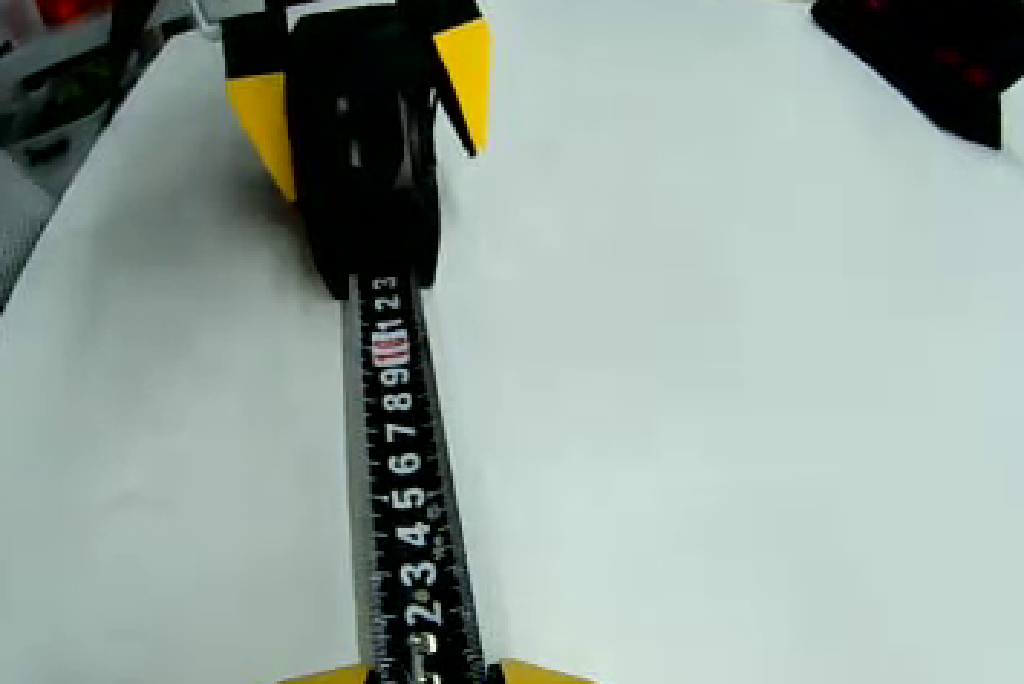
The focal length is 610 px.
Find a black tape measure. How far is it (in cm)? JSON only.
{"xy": [416, 584], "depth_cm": 13.1}
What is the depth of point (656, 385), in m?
0.175
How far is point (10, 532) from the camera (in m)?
0.155
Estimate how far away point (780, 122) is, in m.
0.276
